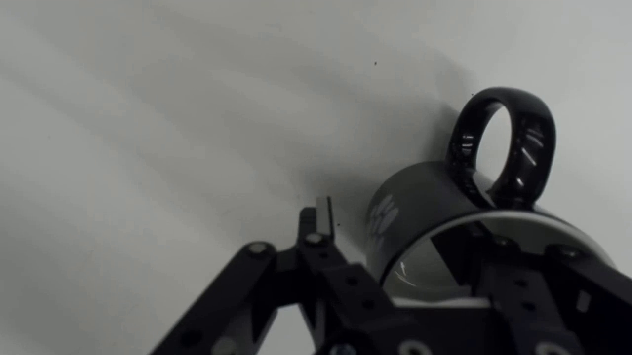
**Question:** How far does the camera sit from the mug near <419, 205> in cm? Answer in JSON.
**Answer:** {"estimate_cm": 16.4}

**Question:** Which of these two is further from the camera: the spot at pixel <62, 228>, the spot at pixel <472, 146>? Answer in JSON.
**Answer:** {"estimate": "spot at pixel <62, 228>"}

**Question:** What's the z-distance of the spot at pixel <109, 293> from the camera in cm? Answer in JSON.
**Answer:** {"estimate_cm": 26.0}

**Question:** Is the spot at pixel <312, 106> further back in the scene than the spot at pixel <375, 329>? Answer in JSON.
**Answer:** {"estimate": true}

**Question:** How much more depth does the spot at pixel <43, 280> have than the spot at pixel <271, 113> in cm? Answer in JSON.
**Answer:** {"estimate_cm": 4.3}

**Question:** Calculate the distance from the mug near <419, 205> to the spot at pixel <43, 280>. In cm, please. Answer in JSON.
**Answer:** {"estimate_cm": 27.2}

